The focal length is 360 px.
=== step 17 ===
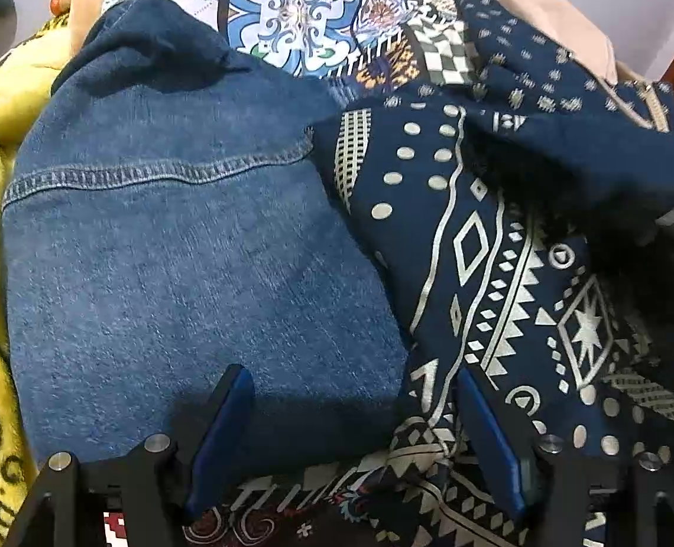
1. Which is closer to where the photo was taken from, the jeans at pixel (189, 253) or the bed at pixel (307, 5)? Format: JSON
{"value": "jeans"}
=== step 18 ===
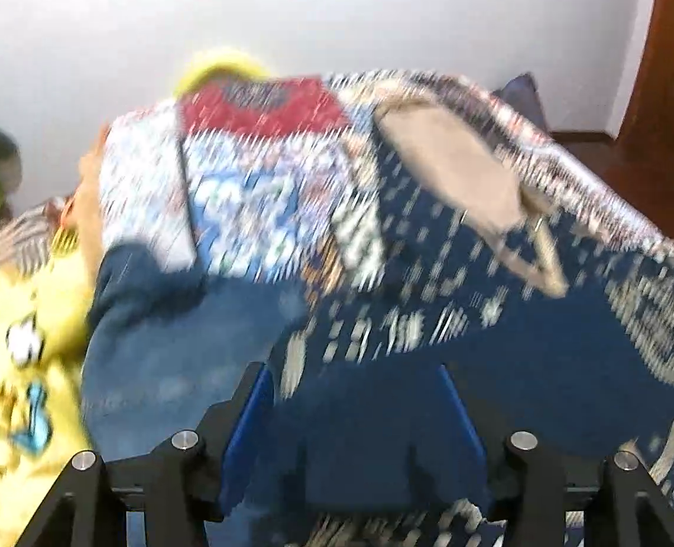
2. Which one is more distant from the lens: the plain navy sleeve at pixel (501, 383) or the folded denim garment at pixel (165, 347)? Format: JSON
{"value": "folded denim garment"}
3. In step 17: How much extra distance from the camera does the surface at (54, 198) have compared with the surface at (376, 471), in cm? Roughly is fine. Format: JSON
{"value_cm": 2}
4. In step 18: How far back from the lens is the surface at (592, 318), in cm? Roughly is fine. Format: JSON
{"value_cm": 24}
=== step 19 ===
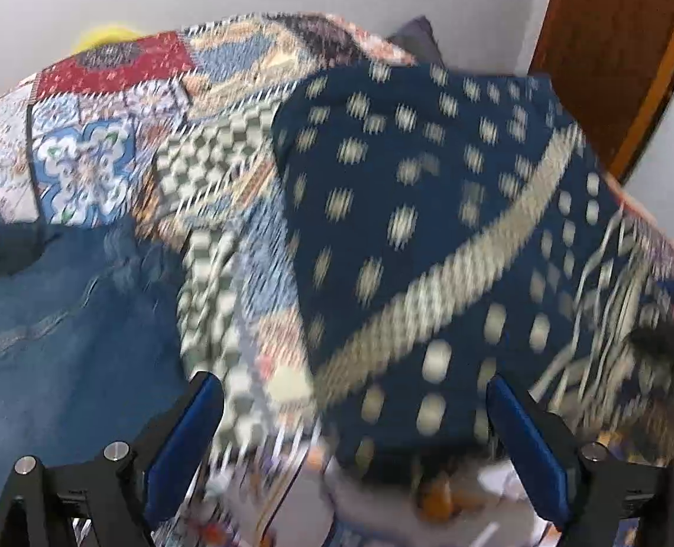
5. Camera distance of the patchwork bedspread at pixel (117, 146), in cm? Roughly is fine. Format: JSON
{"value_cm": 34}
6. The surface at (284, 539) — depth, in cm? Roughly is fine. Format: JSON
{"value_cm": 13}
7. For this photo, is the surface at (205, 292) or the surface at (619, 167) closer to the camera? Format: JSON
{"value": "surface at (205, 292)"}
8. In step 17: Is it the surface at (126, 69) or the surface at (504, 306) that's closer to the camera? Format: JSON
{"value": "surface at (504, 306)"}
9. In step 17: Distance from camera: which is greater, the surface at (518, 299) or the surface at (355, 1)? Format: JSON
{"value": "surface at (355, 1)"}
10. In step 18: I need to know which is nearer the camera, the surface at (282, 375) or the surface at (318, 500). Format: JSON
{"value": "surface at (318, 500)"}
